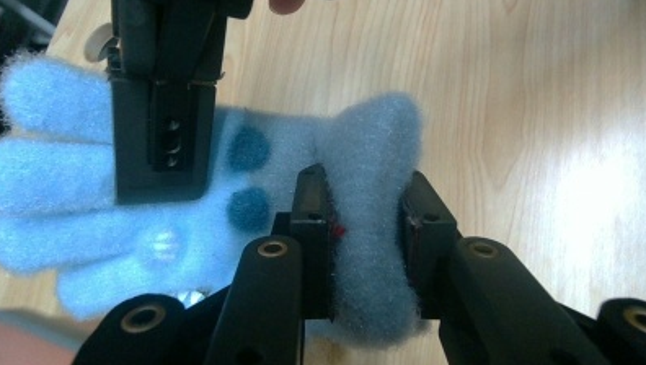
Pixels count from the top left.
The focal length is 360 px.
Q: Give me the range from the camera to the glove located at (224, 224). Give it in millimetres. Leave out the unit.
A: 104
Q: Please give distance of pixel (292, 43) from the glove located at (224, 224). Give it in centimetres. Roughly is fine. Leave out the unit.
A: 23
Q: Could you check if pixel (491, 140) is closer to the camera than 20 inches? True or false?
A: true
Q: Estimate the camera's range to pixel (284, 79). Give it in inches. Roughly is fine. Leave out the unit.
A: 11
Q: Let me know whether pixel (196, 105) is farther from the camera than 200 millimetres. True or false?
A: false
